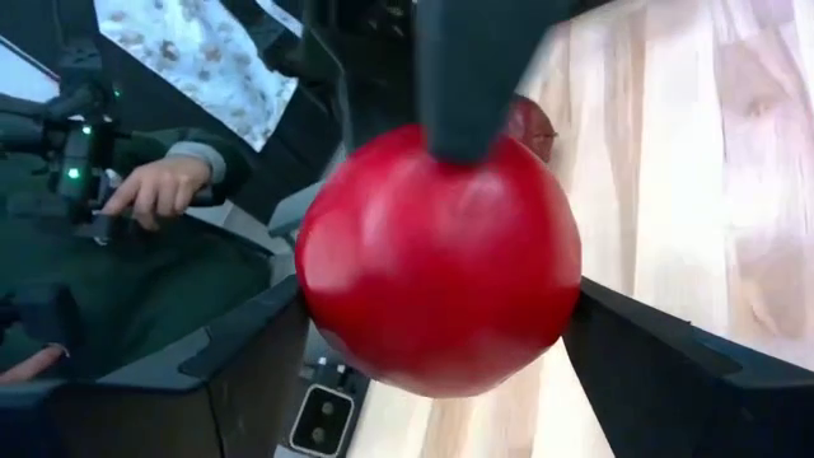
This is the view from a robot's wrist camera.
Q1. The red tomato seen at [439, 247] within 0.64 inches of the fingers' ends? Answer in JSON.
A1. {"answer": false}

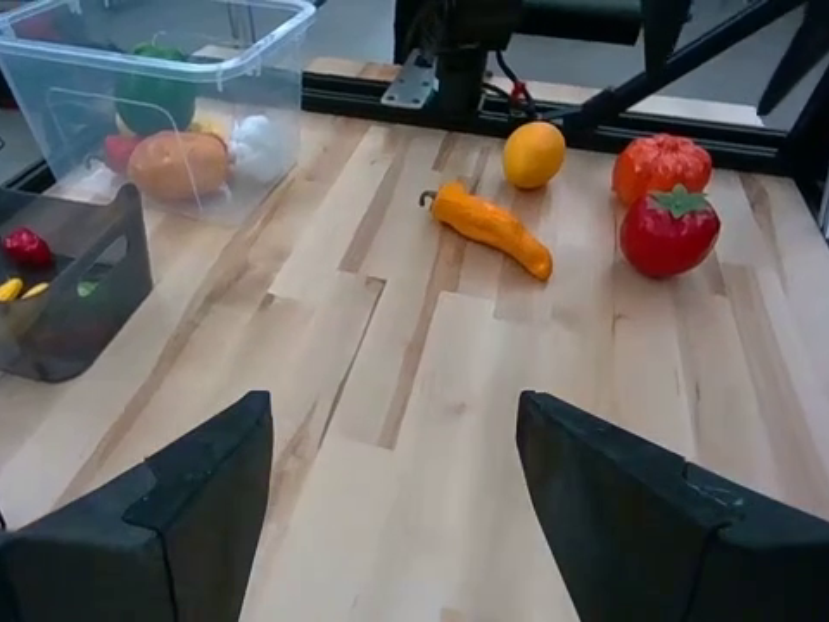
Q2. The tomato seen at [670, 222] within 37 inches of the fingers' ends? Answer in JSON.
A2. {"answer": true}

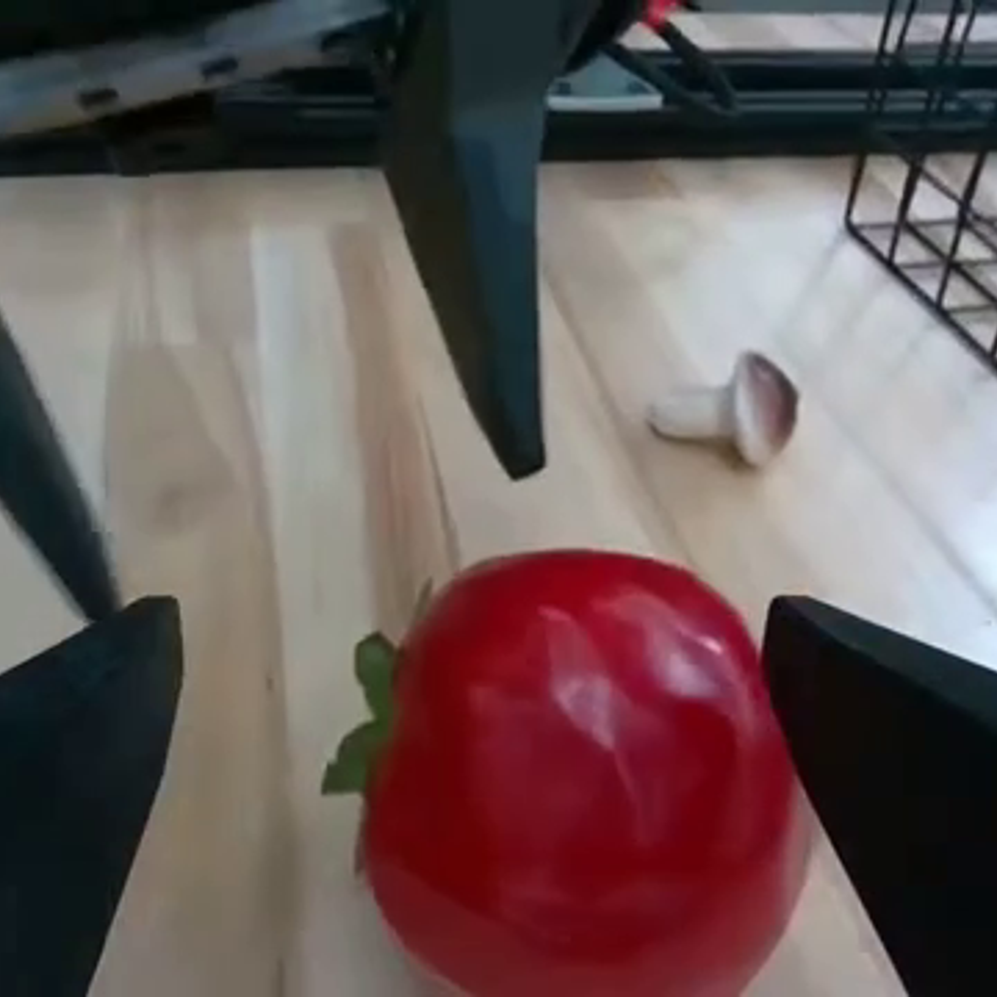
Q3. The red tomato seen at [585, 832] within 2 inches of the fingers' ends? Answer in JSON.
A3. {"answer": true}

